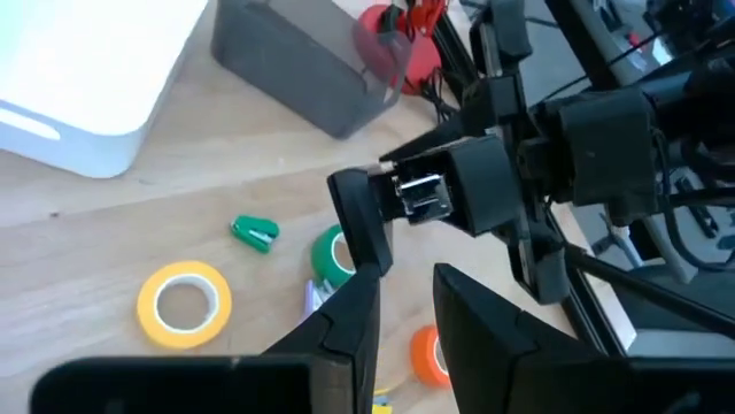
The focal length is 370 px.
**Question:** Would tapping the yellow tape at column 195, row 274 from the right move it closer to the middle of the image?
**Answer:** no

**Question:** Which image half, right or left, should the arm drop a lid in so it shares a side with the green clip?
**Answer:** left

